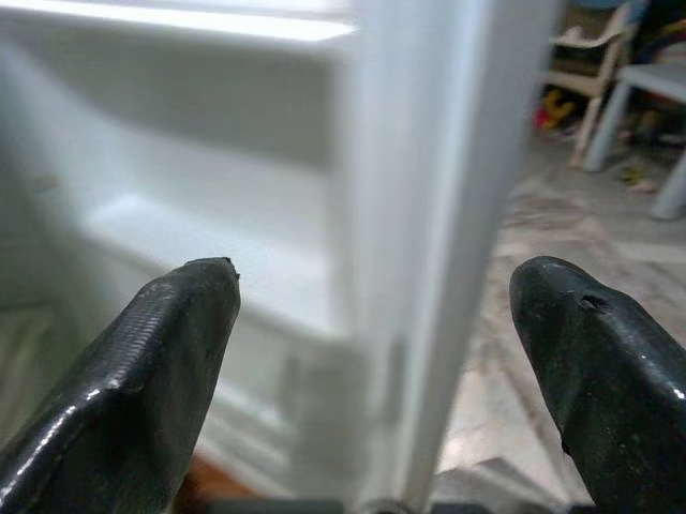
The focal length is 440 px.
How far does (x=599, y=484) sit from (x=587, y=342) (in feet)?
0.075

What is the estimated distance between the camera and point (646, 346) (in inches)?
2.53

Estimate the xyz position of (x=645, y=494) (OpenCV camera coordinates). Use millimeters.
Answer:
(45, 36, 65)

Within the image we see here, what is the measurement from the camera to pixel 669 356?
0.062 meters

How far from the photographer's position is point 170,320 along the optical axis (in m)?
0.070

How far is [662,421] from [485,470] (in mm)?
957

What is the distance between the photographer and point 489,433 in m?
0.951

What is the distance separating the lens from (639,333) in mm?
66

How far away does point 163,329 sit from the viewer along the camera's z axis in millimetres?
67

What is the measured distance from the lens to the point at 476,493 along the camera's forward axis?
2.796 feet

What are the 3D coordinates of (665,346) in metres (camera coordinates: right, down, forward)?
(0.047, 0.014, 0.064)

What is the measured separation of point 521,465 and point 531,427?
98 millimetres

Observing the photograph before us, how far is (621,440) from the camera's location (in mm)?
66

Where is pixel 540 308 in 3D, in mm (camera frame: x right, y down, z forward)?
(40, 11, 90)

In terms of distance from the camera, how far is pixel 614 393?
0.221ft

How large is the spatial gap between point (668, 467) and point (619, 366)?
0.058 feet
